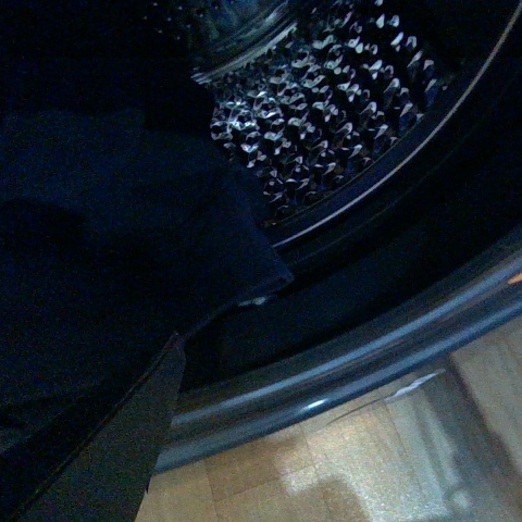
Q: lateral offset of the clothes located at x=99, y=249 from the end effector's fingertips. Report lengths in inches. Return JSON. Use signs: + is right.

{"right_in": -4.9}

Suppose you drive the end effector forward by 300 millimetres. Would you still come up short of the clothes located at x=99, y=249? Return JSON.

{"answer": false}

